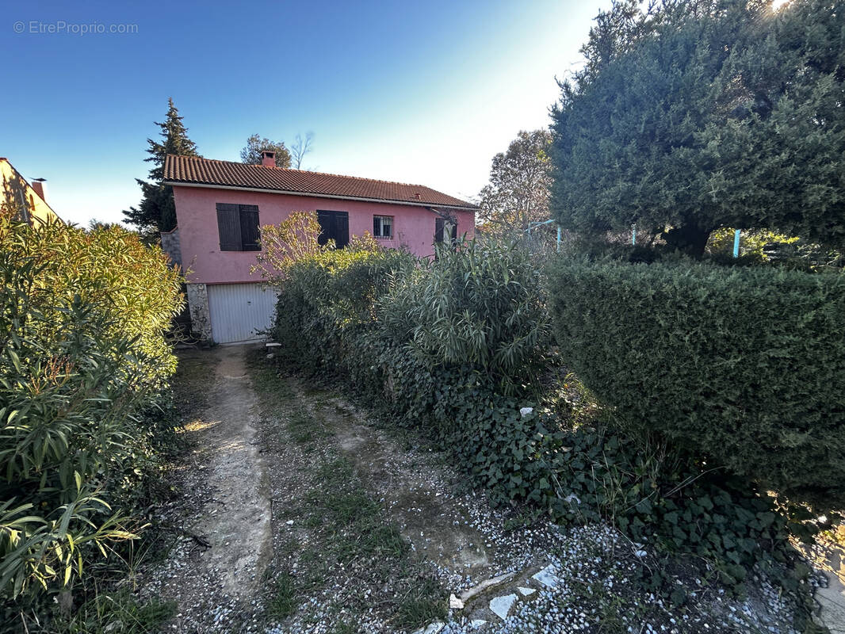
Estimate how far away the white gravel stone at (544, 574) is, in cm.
208.6
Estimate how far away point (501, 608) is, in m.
1.93
